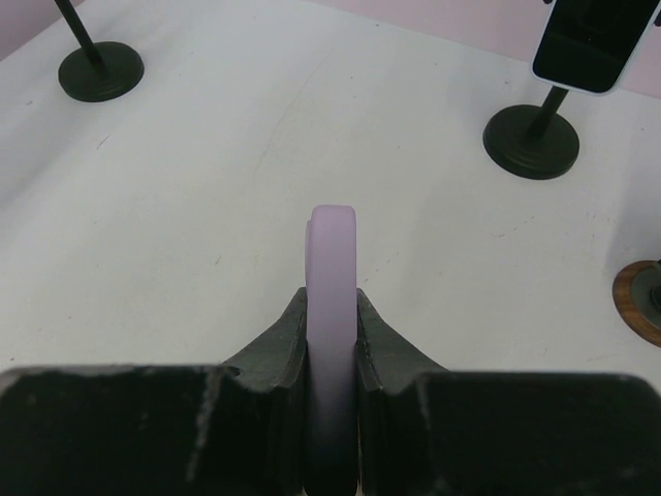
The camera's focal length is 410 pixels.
The camera sees the spot at pixel <383, 298> at a depth of 39.9 cm.
Relative to the camera, the spot at pixel <584, 366> sits at a depth of 36.5 cm.
Looking through the camera, the spot at pixel <603, 41> is about 32.4 cm away.
The depth at the spot at pixel <287, 429> is 6.4 cm.
